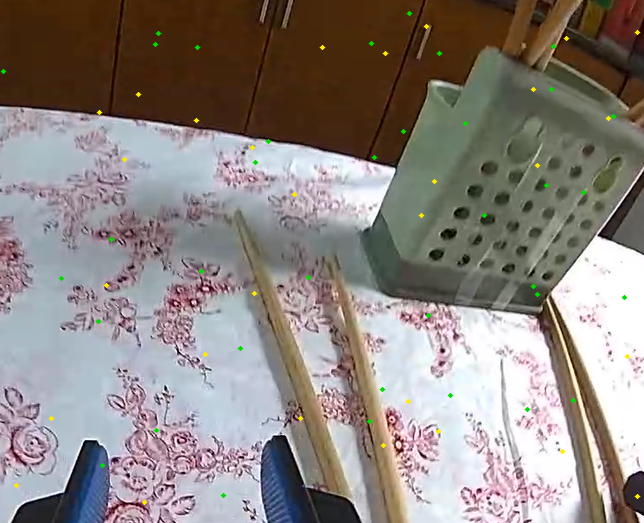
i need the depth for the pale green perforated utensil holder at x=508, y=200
0.265m

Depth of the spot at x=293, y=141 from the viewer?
1.518m

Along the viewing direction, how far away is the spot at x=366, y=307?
0.278m

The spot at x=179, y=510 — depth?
0.159m

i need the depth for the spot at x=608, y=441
0.265m

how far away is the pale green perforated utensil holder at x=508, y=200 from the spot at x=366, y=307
0.094m

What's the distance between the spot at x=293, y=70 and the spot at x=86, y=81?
0.551m

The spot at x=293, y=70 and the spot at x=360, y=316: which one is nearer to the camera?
the spot at x=360, y=316

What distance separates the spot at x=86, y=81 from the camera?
1.261m

